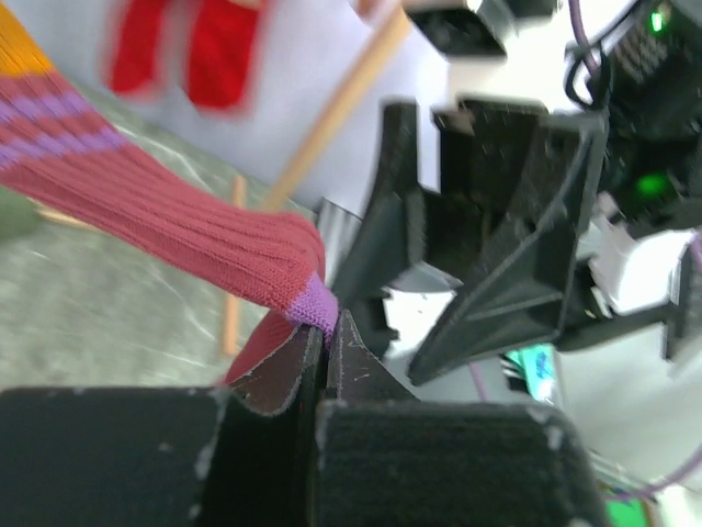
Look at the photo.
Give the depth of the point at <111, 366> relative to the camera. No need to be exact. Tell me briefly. Estimated at 428 mm.
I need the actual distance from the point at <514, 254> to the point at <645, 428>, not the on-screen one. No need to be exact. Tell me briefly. I'd say 1793 mm.
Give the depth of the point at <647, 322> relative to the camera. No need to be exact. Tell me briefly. Approximately 452 mm.
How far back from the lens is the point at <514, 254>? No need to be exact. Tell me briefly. Looks like 174 mm.
